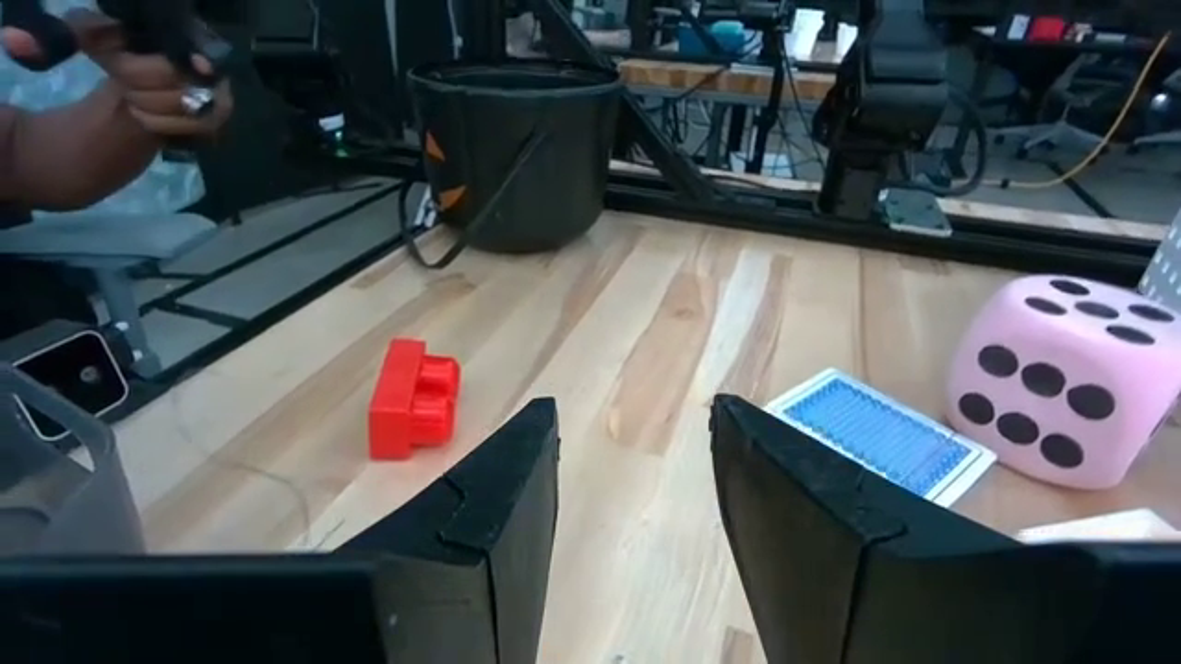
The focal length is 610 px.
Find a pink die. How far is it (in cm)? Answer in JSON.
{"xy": [1067, 377], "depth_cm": 26.4}
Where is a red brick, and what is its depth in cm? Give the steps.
Pixel: (410, 399)
Edges: (374, 397), (454, 406)
Size in pixels = √((454 - 374)² + (406 - 397)²) = 81 px
Physical size ≈ 3.9 cm
Depth = focal length · physical size / size in pixels = 610 · 3.9 / 81 = 29.4 cm
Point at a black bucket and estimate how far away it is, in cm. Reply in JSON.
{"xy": [508, 150], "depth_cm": 43.7}
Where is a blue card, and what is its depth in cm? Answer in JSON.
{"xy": [868, 434], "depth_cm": 29.1}
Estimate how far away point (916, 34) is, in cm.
46.1
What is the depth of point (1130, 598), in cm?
3.4
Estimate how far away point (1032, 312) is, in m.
0.277
